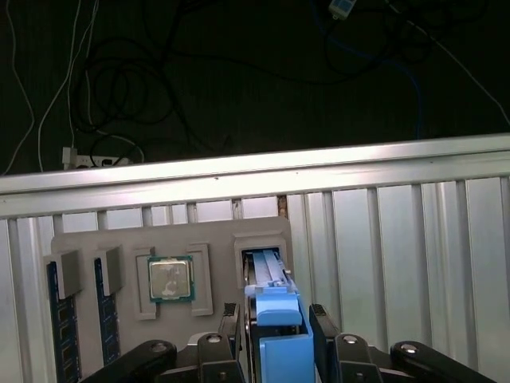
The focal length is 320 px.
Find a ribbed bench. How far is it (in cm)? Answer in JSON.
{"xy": [398, 264], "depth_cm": 28.0}
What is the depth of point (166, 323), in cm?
27.2
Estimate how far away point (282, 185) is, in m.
0.279
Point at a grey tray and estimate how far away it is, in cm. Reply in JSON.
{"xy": [200, 234], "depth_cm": 27.1}
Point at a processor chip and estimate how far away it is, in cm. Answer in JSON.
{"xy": [169, 279], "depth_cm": 25.9}
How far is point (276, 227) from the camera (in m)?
0.273
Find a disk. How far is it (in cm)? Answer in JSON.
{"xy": [283, 354], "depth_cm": 11.9}
